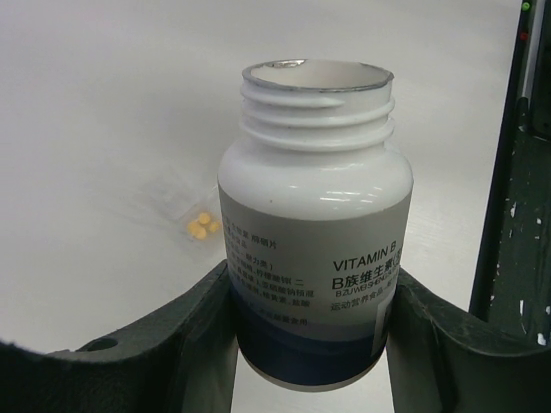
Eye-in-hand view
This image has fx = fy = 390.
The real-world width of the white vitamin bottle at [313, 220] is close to 0.046 meters.
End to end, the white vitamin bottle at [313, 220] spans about 0.091 meters.
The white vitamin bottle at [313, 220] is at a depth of 0.083 meters.
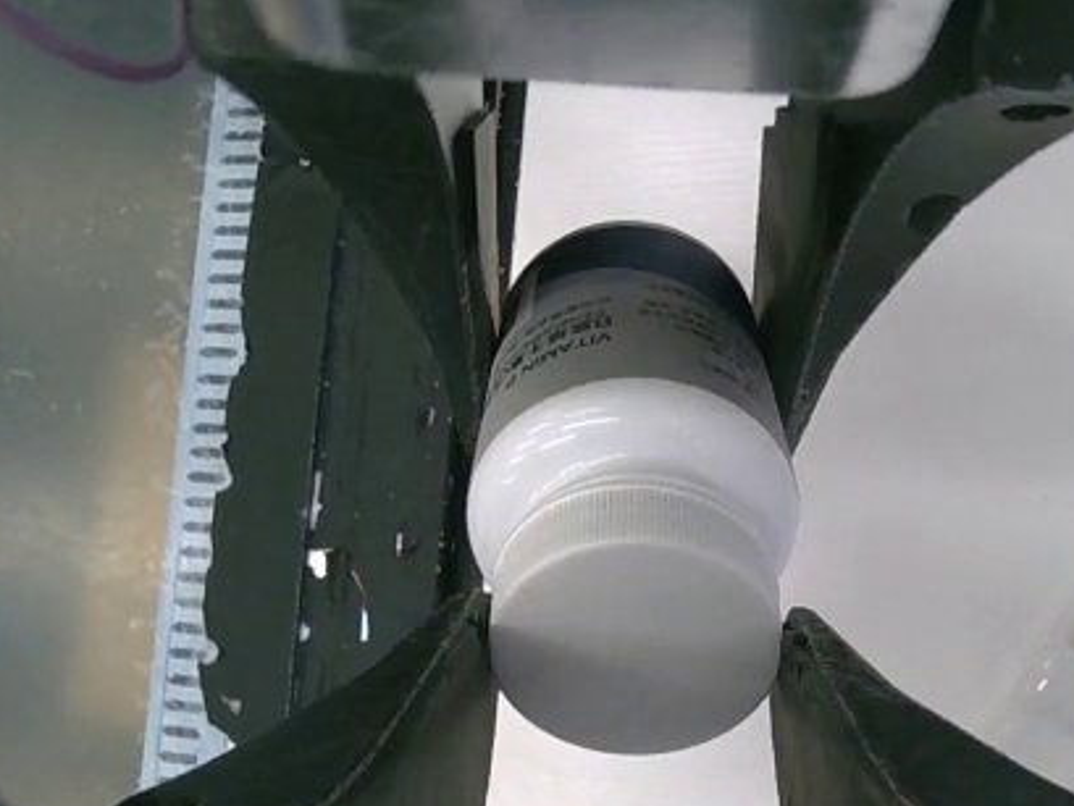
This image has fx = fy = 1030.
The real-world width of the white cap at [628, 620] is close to 0.036 meters.
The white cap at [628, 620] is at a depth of 0.131 meters.
